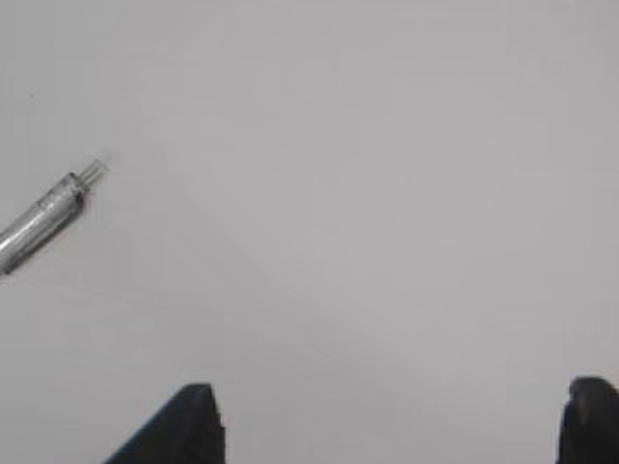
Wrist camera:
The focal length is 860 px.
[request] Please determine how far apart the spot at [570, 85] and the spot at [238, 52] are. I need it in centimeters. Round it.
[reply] Approx. 16 cm.
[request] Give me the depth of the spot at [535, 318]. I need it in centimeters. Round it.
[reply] Approx. 39 cm.
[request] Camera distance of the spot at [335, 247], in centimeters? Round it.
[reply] Approx. 39 cm.
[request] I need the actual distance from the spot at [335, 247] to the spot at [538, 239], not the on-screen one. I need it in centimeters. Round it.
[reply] Approx. 9 cm.
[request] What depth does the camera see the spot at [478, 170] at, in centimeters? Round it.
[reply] Approx. 40 cm.
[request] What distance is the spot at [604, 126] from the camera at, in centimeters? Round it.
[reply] Approx. 40 cm.
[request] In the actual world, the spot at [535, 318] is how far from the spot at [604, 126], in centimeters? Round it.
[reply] Approx. 10 cm.
